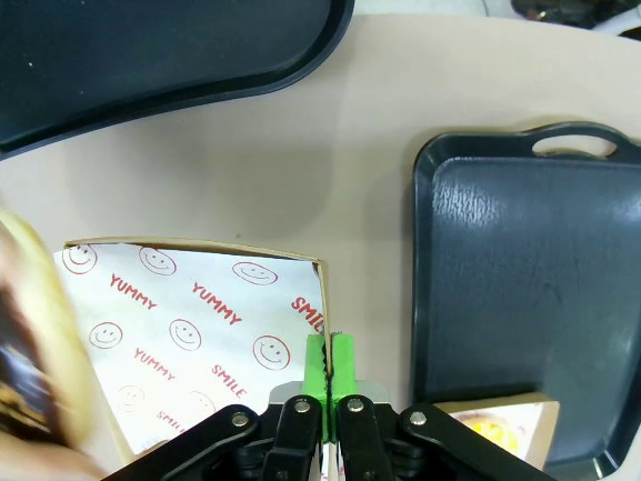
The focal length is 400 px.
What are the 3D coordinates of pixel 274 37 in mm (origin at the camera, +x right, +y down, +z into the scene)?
(-36, -161, 290)

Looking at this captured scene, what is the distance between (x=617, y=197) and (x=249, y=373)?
34.1cm

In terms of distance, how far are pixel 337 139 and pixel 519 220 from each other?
165mm

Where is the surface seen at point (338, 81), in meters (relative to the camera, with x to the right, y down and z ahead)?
(0.014, -0.124, 0.299)

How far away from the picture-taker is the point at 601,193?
29.6cm

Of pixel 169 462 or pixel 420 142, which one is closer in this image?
pixel 169 462

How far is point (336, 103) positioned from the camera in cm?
30.4

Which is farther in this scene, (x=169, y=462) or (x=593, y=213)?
(x=593, y=213)

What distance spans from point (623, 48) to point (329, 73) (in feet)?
0.895

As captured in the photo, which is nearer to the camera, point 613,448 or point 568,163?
point 568,163

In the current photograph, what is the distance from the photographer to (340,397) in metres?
0.110

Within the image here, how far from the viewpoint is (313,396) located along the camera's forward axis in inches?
4.38

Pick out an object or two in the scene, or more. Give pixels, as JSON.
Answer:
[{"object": "dark donut", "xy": [4, 363]}]

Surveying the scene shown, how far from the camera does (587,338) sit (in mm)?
327

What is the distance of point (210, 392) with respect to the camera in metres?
0.162

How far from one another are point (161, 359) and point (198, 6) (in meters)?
0.281

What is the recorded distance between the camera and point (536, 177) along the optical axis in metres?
0.299

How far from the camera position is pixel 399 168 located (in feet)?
1.024
